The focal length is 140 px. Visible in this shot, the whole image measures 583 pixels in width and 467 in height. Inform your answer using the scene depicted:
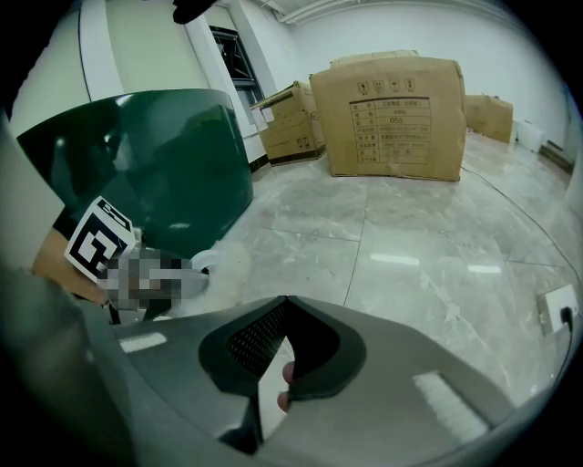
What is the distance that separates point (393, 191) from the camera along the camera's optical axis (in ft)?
1.299

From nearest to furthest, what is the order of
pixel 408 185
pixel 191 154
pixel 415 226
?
1. pixel 415 226
2. pixel 191 154
3. pixel 408 185

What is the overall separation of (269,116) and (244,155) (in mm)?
511

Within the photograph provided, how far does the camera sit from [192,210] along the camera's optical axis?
379 mm

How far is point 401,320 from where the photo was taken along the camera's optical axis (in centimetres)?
16.2

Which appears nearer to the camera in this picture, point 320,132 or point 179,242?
point 179,242

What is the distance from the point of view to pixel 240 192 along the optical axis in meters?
0.580

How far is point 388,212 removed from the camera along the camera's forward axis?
34.0 cm

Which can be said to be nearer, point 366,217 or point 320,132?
point 366,217

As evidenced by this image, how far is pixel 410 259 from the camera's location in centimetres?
22.8

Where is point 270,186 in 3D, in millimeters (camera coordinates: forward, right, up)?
(766, -121, 247)

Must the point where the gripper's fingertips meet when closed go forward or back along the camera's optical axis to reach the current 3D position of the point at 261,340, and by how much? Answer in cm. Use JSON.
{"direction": "back", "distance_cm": 3.2}

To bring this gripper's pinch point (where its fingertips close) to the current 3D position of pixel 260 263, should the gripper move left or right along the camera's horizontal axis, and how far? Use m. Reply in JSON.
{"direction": "left", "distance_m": 0.073}

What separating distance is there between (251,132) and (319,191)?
1066mm

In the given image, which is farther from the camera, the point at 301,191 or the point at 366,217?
the point at 301,191

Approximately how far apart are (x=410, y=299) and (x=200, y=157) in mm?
644

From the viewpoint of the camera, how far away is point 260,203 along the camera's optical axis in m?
0.628

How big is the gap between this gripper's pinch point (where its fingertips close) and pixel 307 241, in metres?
0.261

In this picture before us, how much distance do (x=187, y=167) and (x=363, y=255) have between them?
53.4 centimetres

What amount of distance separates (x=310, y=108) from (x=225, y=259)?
3.277ft

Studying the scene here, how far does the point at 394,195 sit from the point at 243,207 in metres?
0.604

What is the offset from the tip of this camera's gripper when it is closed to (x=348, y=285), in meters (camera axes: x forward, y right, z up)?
(0.135, 0.116, -0.055)

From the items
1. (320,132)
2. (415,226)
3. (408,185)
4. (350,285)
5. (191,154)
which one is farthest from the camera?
(320,132)

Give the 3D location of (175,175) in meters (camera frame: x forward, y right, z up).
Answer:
(0.309, -0.329, 0.153)

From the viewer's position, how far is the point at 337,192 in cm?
49.4

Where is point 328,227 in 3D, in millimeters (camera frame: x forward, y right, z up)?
(375, 103, 5)

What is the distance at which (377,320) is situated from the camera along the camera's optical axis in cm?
6.4
